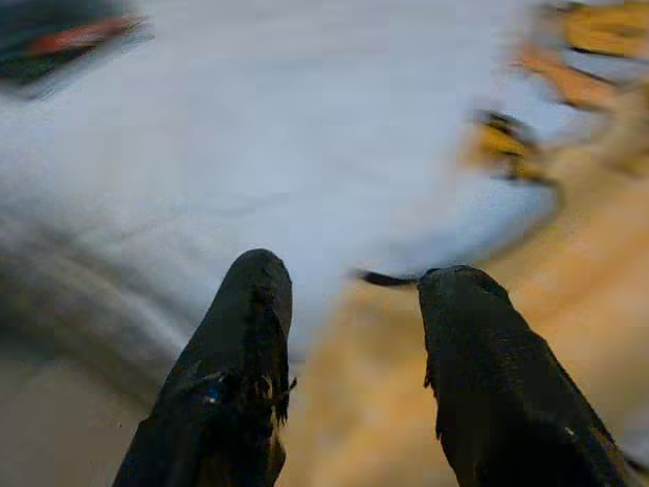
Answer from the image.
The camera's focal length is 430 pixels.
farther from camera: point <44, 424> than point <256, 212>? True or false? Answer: true
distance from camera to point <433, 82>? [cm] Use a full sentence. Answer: Relative to the camera, point <433, 82> sits at a depth of 39.8 cm.
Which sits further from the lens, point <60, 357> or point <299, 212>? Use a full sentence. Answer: When point <299, 212> and point <60, 357> are compared by camera distance, the farther is point <60, 357>.
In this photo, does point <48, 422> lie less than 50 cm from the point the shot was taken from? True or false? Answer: false
